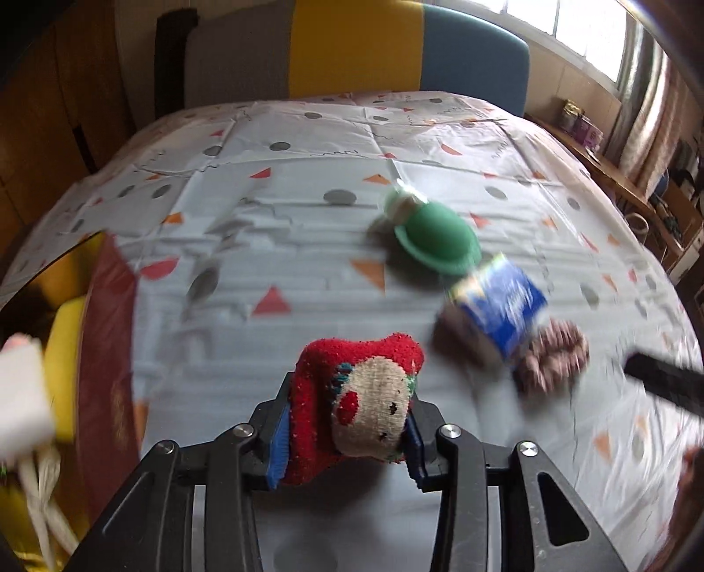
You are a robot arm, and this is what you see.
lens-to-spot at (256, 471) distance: 6 cm
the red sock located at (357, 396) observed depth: 8 cm
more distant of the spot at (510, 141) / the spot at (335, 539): the spot at (510, 141)
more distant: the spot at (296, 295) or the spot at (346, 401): the spot at (296, 295)
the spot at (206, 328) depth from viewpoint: 16 cm
